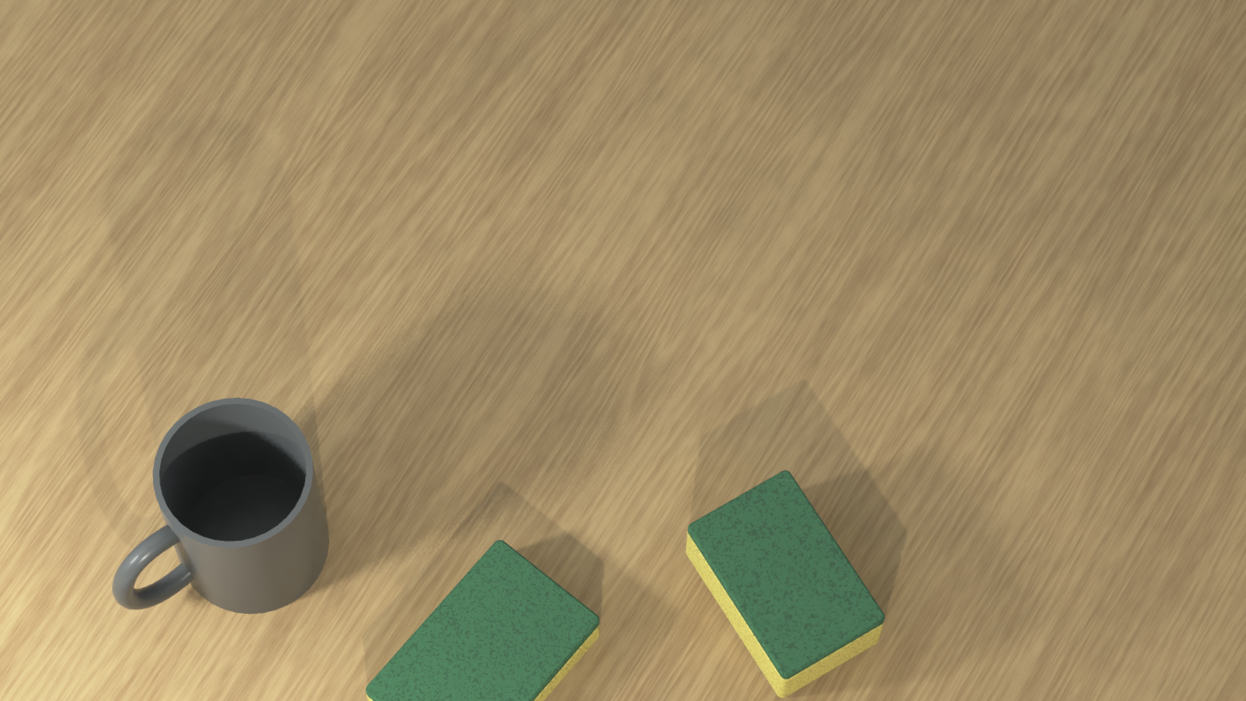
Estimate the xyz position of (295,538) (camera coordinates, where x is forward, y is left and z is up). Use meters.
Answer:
(1.445, 0.149, -0.086)

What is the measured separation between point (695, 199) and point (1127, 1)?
9.91 inches

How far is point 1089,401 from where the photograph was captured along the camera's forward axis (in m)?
1.555

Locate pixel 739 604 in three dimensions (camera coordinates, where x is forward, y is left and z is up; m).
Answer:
(1.474, -0.054, -0.118)

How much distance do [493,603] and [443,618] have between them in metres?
0.024

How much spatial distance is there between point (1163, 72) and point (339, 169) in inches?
16.67

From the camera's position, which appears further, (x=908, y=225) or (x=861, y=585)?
(x=908, y=225)

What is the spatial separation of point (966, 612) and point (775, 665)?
10.7 cm

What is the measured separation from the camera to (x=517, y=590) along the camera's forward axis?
148.8 centimetres

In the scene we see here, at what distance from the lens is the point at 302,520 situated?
1.438 metres

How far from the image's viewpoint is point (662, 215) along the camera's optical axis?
1591mm

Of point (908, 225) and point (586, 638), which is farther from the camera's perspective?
point (908, 225)

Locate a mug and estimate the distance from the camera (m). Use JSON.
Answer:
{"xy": [230, 497], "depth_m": 1.527}

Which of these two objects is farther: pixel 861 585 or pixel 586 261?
pixel 586 261

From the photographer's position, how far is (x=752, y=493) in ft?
4.906

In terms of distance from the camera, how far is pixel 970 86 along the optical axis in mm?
1620

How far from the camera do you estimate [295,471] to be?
1.505 m

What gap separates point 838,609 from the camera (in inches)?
58.02
